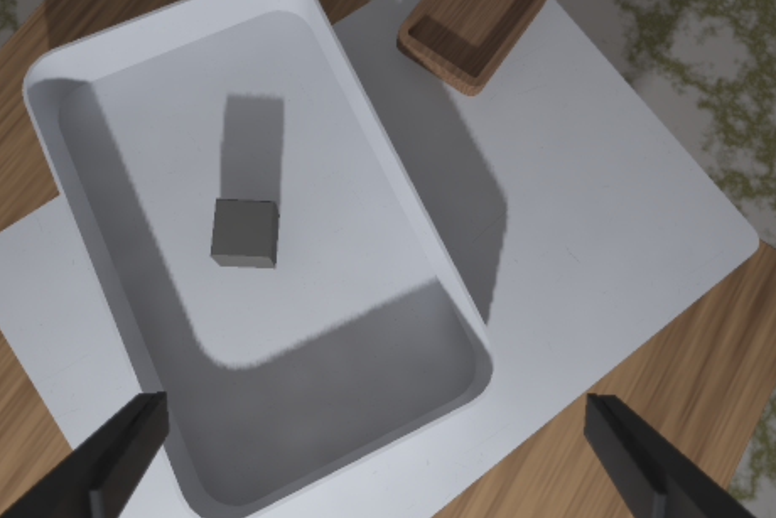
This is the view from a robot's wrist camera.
| fingertips → the tray located at [473, 16] | 350 millimetres. |
| the tray located at [344, 247] offset from gripper (L/R) | 19 millimetres left. |
| lateral move to align with the cube | 74 millimetres left. |
| point [297, 269] L/R of the fingertips | Left. |
